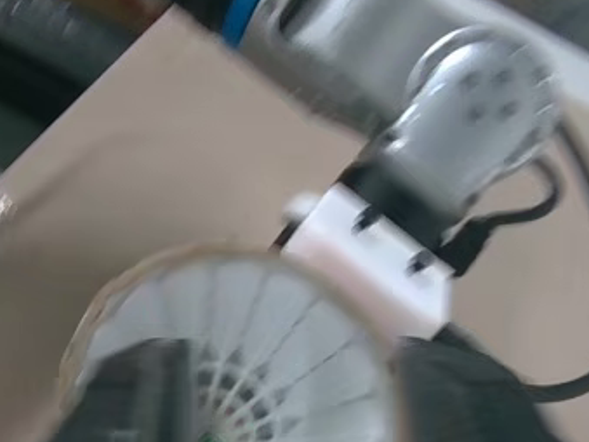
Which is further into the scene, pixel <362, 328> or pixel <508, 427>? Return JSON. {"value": "pixel <362, 328>"}
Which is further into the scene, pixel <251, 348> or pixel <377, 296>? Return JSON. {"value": "pixel <377, 296>"}
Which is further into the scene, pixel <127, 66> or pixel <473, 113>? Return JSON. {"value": "pixel <127, 66>"}
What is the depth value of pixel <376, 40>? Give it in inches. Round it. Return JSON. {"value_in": 11}
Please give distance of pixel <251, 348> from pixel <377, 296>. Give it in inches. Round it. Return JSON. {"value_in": 3}
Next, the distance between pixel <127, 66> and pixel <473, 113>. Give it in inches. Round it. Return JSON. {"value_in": 10}
